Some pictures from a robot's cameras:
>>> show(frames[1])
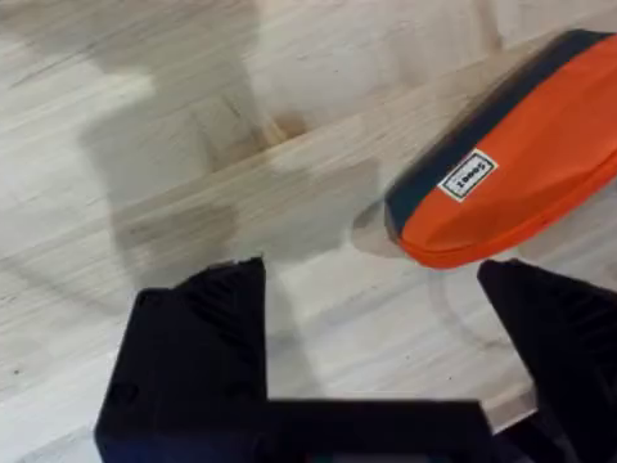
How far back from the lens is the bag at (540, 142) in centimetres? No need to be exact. 33 centimeters
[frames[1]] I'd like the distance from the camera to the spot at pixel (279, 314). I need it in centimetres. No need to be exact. 36 centimeters
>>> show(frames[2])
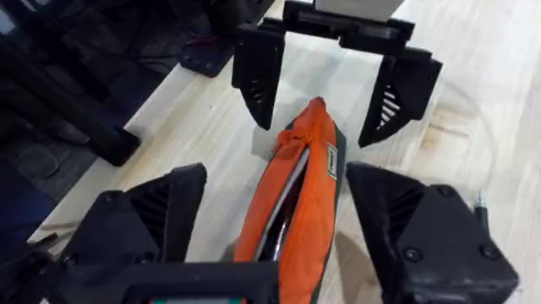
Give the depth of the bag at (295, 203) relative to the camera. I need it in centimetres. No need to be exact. 26 centimeters
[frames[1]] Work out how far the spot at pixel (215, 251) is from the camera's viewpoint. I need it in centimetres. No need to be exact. 33 centimeters
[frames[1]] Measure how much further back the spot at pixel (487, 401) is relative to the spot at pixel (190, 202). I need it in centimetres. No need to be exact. 16 centimeters
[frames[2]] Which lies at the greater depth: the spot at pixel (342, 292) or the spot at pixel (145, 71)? the spot at pixel (145, 71)
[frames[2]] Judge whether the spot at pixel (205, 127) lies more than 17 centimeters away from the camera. yes
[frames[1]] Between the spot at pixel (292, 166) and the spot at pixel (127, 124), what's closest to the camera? the spot at pixel (127, 124)
